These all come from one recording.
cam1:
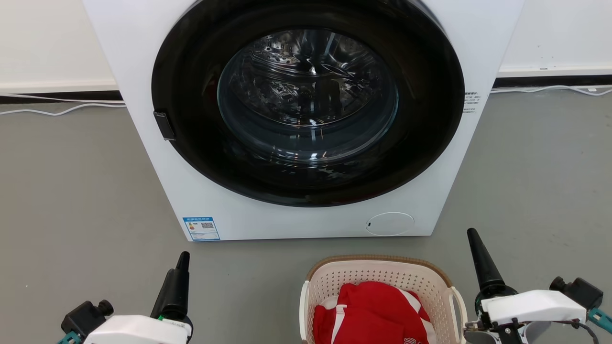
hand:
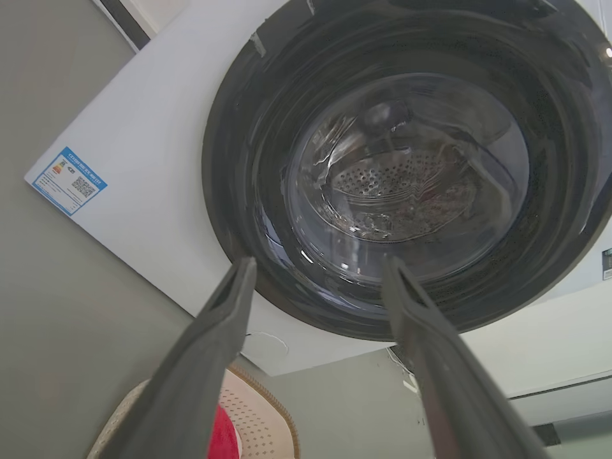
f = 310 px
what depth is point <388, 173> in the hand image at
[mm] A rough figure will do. Roughly 406 mm.
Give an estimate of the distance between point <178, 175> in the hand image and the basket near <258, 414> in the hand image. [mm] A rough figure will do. Close to 403 mm.
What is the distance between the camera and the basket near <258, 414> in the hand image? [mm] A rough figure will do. Estimated at 519 mm.
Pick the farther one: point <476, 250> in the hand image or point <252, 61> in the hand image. point <476, 250> in the hand image
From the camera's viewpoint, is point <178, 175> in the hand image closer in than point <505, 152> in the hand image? nope
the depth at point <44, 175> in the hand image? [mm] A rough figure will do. 433 mm from the camera.
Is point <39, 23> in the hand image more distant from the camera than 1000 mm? nope
